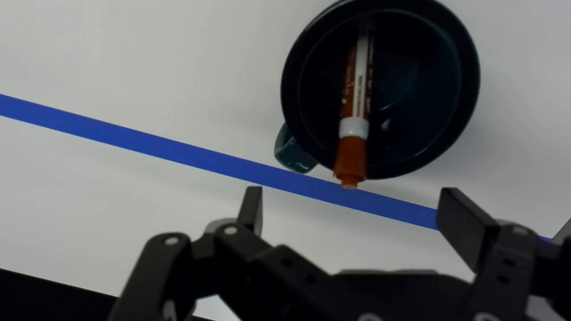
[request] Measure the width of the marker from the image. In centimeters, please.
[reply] 1.7 centimeters
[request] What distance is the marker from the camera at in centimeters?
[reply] 19.2 centimeters
